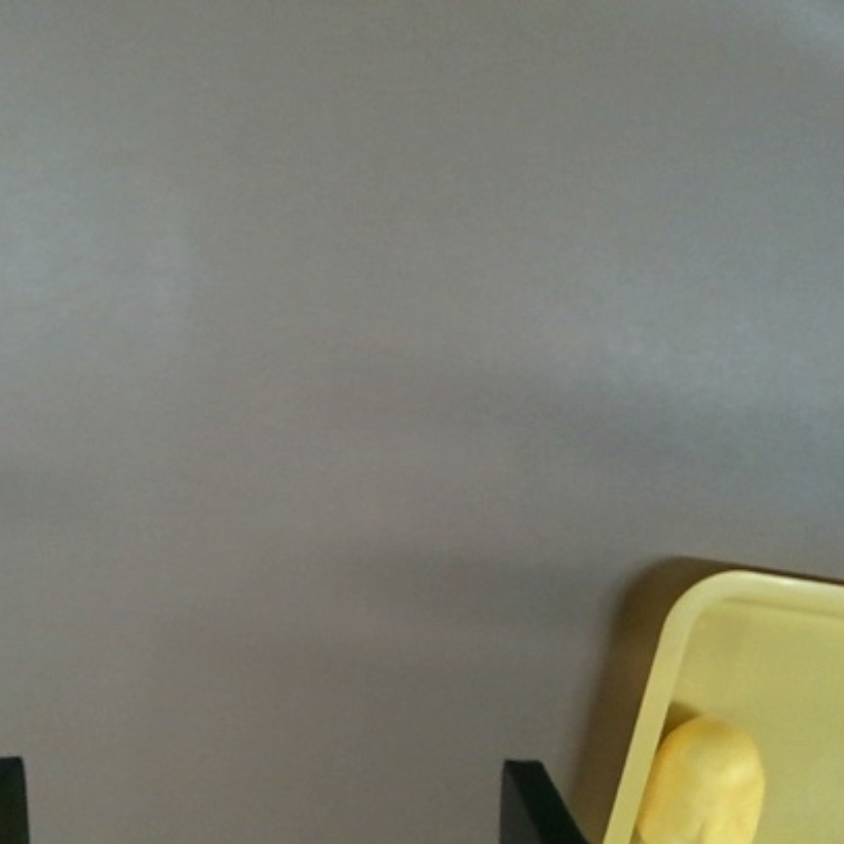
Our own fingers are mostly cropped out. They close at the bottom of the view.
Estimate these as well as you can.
Operator: gripper to the potato at 705,795: go left or go right? Reply in plain English.
Robot: That's right.
